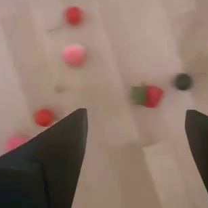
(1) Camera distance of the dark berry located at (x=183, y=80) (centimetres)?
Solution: 31.0
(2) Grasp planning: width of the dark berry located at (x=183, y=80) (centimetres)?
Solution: 2.7
